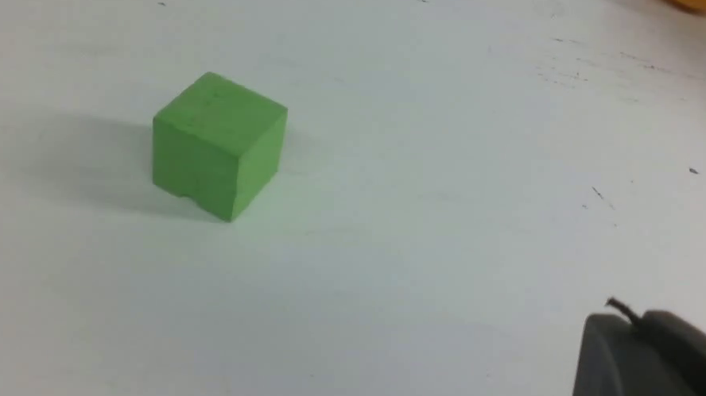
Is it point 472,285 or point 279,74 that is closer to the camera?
point 472,285

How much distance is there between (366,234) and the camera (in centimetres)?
27.3

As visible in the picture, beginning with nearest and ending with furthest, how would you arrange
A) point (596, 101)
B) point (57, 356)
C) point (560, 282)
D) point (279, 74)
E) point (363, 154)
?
point (57, 356), point (560, 282), point (363, 154), point (279, 74), point (596, 101)

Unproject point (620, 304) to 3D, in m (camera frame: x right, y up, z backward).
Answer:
(0.097, -0.039, -0.262)

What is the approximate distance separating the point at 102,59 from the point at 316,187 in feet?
0.37

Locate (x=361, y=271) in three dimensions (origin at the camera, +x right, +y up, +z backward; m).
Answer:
(0.003, -0.026, -0.260)

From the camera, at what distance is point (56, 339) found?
0.712 feet

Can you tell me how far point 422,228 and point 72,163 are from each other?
134 millimetres

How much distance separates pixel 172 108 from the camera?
0.814ft

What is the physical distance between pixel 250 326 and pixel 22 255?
0.08 m

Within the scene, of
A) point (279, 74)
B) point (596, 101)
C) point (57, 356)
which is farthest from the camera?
point (596, 101)

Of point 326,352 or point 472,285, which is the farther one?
point 472,285

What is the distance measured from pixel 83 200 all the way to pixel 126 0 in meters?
0.13

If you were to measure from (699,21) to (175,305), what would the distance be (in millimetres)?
388

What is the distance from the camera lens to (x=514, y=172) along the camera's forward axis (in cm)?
31.7

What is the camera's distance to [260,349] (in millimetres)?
229

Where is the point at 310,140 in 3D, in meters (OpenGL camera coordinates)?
(-0.018, 0.025, -0.303)

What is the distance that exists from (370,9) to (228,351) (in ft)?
0.74

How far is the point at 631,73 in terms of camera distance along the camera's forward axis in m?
0.40

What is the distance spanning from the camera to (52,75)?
0.30 metres

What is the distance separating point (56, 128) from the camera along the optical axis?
277mm

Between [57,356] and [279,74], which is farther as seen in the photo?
[279,74]

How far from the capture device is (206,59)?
1.069 ft
